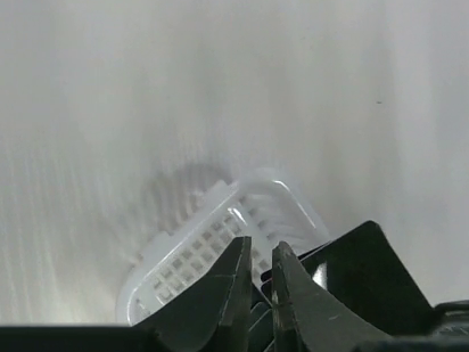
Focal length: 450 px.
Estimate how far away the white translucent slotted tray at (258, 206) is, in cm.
25.4
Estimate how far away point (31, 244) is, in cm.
20.3
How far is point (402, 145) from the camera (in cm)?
31.0
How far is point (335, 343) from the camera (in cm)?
7.1
